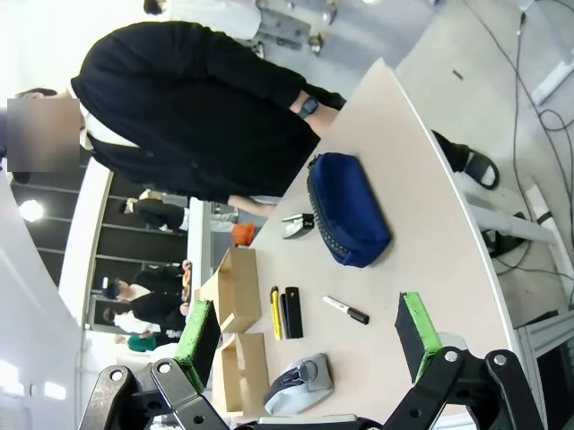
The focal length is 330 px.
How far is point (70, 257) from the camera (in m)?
5.160
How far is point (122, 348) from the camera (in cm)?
537.8
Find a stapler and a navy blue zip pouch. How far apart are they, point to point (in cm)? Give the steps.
Stapler: at (300, 224), depth ≈ 74.3 cm
Navy blue zip pouch: at (353, 228), depth ≈ 48.1 cm
Difference in the image plane ≈ 7.0 cm
Depth difference = 74.3 - 48.1 = 26.2 cm
Straight-line distance = √(difference in the image plane² + depth difference²) = √(7.0² + 26.2²) = 27.1 cm
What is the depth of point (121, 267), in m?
5.820
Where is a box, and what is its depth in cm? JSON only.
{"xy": [242, 281], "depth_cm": 99.3}
